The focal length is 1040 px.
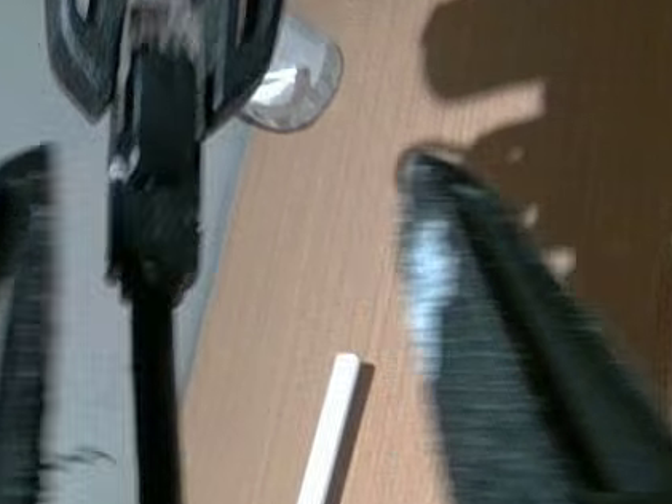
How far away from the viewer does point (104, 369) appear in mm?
595

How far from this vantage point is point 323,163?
624 millimetres

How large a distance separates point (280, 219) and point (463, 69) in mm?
141

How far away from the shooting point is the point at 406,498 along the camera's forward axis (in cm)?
49.6

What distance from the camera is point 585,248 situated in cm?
48.2

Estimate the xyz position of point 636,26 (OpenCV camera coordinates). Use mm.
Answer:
(133, -104, 505)

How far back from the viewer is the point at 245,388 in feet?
1.964

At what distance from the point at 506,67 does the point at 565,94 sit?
4.3 cm

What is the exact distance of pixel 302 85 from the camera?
60.9 centimetres

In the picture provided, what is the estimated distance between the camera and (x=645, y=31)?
19.77 inches

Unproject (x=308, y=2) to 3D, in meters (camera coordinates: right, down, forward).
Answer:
(-0.021, -0.166, 0.690)

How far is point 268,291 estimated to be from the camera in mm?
615

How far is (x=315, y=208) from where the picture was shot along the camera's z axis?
2.014 feet

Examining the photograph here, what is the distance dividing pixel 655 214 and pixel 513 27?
143mm

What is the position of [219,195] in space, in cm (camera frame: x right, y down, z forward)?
(-7.8, -3.7, 66.7)
